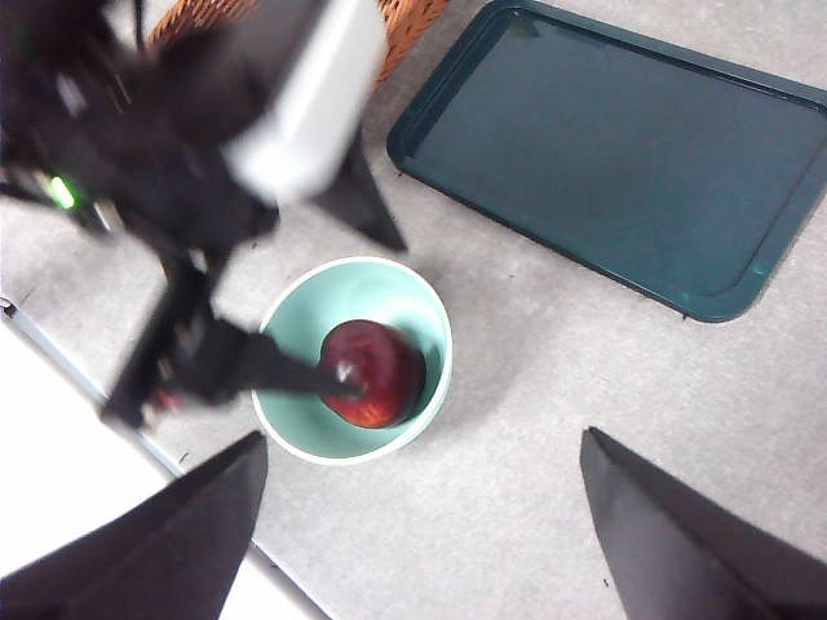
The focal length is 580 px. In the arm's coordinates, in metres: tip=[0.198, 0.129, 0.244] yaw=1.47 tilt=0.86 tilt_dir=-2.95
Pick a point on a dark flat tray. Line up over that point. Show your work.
Dark flat tray: pixel (620, 144)
Spot straight below the gripper: (550, 530)
Error right in the picture ~ 0.065 m
Error up in the picture ~ 0.233 m
Picture right, in the arm's axes = (cos(yaw), sin(yaw)) = (cos(1.47), sin(1.47)) = (0.101, 0.995)
Picture up, in the arm's axes = (-sin(yaw), cos(yaw)) = (-0.995, 0.101)
Move = error right * picture right + error up * picture up = 0.065 * (0.101, 0.995) + 0.233 * (-0.995, 0.101) = (-0.225, 0.088) m
New position = tip + move = (0.198, 0.129) + (-0.225, 0.088) = (-0.027, 0.217) m
Length of the move = sqrt((-0.225)**2 + 0.088**2) = 0.242 m
Lined up before the move (within 0.02 m)? 0.242 >= 0.02, so no
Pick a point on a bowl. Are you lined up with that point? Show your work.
Bowl: pixel (304, 446)
Spot straight below the gripper: (550, 530)
Error right in the picture ~ -0.115 m
Error up in the picture ~ 0.037 m
Picture right, in the arm's axes = (cos(yaw), sin(yaw)) = (cos(1.47), sin(1.47)) = (0.101, 0.995)
Picture up, in the arm's axes = (-sin(yaw), cos(yaw)) = (-0.995, 0.101)
Move = error right * picture right + error up * picture up = -0.115 * (0.101, 0.995) + 0.037 * (-0.995, 0.101) = (-0.048, -0.111) m
New position = tip + move = (0.198, 0.129) + (-0.048, -0.111) = (0.150, 0.018) m
Length of the move = sqrt((-0.048)**2 + (-0.111)**2) = 0.121 m
Lined up (within 0.02 m)? 0.121 >= 0.02, so no
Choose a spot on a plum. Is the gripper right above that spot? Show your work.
Plum: pixel (376, 375)
Spot straight below the gripper: (550, 530)
Error right in the picture ~ -0.079 m
Error up in the picture ~ 0.073 m
Picture right, in the arm's axes = (cos(yaw), sin(yaw)) = (cos(1.47), sin(1.47)) = (0.101, 0.995)
Picture up, in the arm's axes = (-sin(yaw), cos(yaw)) = (-0.995, 0.101)
Move = error right * picture right + error up * picture up = -0.079 * (0.101, 0.995) + 0.073 * (-0.995, 0.101) = (-0.081, -0.071) m
New position = tip + move = (0.198, 0.129) + (-0.081, -0.071) = (0.117, 0.058) m
Length of the move = sqrt((-0.081)**2 + (-0.071)**2) = 0.108 m
Lined up (within 0.02 m)? 0.108 >= 0.02, so no
